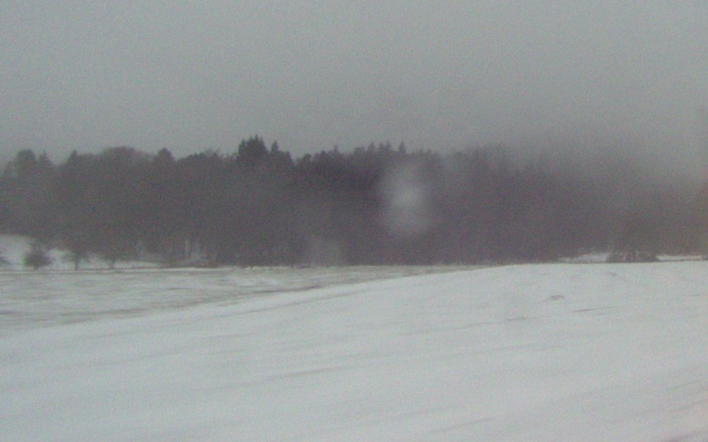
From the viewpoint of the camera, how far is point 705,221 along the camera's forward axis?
145 inches

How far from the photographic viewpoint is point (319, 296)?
26952 millimetres

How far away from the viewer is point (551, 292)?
2758cm

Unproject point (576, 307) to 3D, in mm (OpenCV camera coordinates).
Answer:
(7600, 2837, 20888)

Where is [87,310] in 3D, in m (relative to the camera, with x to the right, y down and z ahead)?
(-8.72, 2.91, 22.36)

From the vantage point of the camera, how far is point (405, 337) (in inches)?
580

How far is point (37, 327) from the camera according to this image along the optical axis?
17.4 meters

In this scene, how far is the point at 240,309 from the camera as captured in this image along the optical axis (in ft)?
70.7

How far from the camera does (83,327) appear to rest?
17.9m

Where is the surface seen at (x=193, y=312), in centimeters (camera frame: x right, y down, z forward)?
(-503, 286, 2115)

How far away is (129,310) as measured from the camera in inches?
829

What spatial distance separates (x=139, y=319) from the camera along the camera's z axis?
62.4 ft
